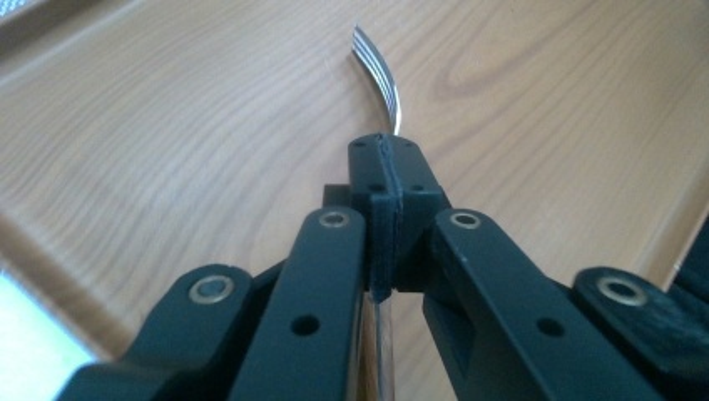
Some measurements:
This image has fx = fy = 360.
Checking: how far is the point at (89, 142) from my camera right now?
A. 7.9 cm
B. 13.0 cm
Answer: B
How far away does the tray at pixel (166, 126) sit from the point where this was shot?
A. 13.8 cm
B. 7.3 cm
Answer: A
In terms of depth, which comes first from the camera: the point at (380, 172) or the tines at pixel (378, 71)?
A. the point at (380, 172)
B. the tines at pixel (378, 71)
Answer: A
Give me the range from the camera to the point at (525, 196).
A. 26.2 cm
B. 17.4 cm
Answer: B
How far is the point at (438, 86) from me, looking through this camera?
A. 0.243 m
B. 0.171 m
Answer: B
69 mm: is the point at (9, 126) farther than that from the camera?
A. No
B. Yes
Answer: B
